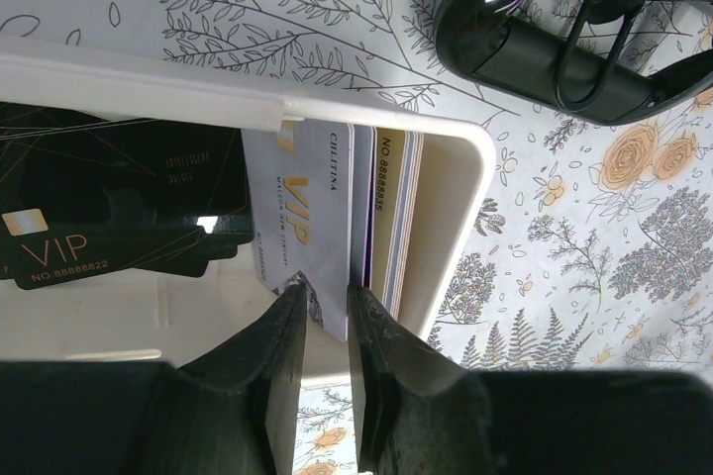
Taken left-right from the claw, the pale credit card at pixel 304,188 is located 0.8 centimetres left.
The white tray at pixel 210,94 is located 8.1 centimetres from the end effector's fingertips.
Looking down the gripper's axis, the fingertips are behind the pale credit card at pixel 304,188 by 2.1 centimetres.
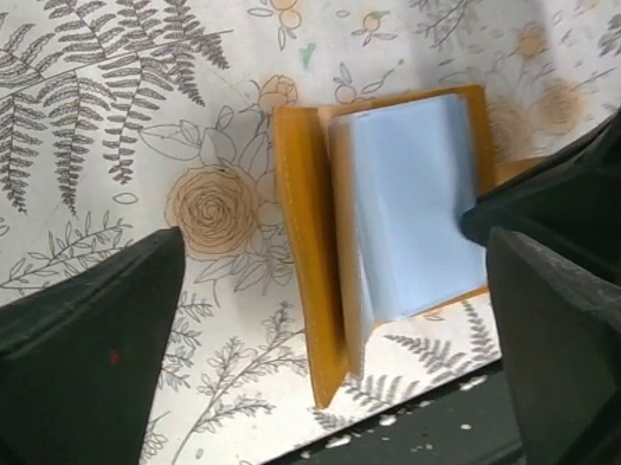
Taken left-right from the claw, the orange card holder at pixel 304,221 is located 1.5 centimetres left.
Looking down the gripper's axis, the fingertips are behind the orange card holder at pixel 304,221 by 5.9 centimetres.
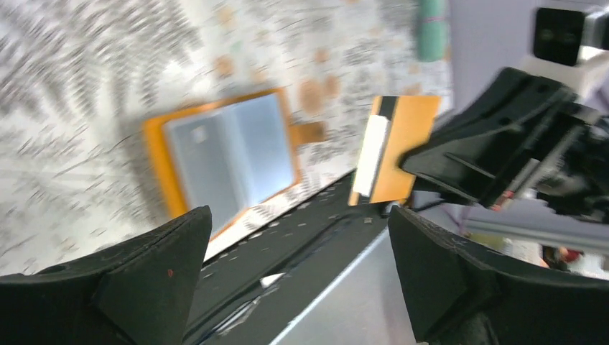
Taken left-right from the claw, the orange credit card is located 6.5 centimetres right.
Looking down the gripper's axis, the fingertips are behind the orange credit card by 7.5 centimetres.
